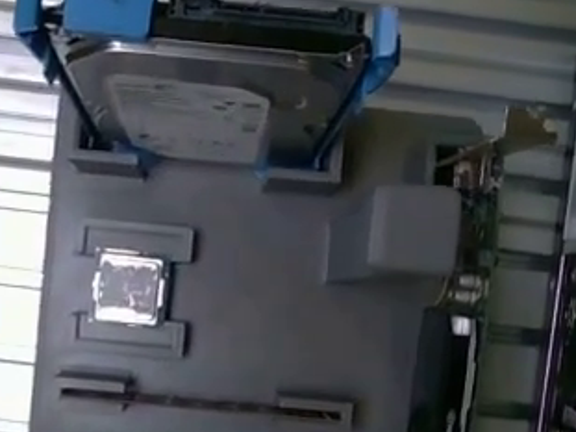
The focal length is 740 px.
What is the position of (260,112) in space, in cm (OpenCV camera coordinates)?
(-1.1, -3.8, 28.2)

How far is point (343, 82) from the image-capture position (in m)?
0.251

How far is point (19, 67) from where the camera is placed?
1.235ft

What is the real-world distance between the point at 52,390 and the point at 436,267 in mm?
207

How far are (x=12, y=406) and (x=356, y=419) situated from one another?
0.176 meters

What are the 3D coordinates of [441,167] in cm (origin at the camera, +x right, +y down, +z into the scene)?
(6.8, -2.1, 34.5)

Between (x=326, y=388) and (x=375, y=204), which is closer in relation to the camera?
(x=375, y=204)

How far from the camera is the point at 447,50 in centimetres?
40.3

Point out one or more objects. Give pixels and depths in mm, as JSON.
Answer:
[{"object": "grey holder", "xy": [226, 325], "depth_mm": 365}, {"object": "square chip", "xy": [130, 292], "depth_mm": 350}, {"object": "ram", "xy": [200, 401], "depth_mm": 357}]

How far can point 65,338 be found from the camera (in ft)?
1.152

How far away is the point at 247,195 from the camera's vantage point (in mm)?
374

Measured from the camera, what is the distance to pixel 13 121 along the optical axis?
0.373 m

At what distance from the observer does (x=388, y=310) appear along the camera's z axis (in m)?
0.375

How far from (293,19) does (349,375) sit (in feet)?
0.646

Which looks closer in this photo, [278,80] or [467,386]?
[278,80]

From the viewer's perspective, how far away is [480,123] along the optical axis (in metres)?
0.401

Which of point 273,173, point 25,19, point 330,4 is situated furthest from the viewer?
point 330,4
